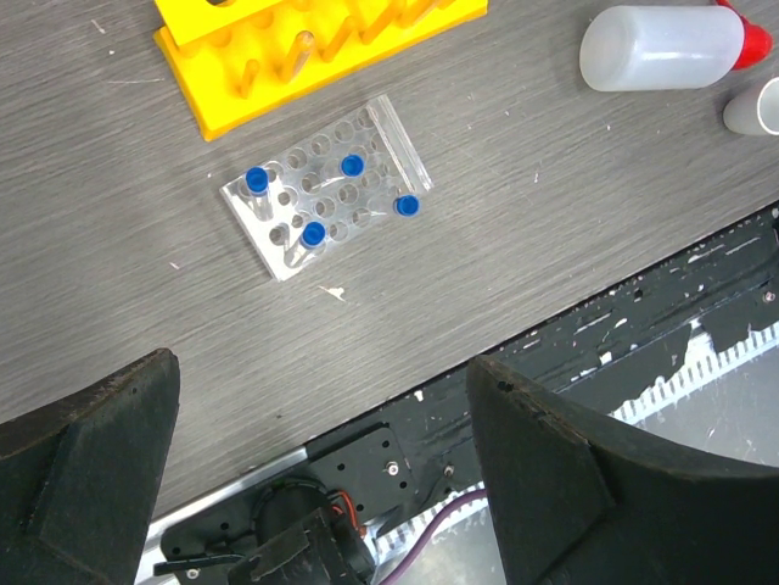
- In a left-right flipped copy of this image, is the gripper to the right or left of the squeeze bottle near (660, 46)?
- right
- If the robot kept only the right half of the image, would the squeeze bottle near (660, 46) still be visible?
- yes
